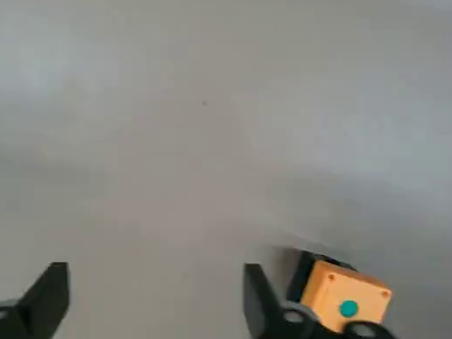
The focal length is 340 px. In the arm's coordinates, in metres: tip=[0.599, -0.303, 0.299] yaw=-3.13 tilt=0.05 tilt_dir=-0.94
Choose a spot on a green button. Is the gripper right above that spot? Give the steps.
Green button: pixel (348, 309)
Going straight down, the gripper lands at: (179, 179)
Offset right in the image ~ 0.191 m
Offset up in the image ~ -0.138 m
Image right, in the arm's axes = (cos(yaw), sin(yaw)) = (cos(-3.13), sin(-3.13)) = (-1.000, -0.012)
Image up, in the arm's axes = (-sin(yaw), cos(yaw)) = (0.012, -1.000)
Move = offset right * image right + offset up * image up = 0.191 * (-1.000, -0.012) + (-0.138) * (0.012, -1.000) = (-0.193, 0.136) m
Goal = tip + move = (0.599, -0.303) + (-0.193, 0.136) = (0.406, -0.167) m
Distance to move = sqrt((-0.193)**2 + 0.136**2) = 0.236 m
Lined up (within 0.02 m)? 0.236 >= 0.02, so no
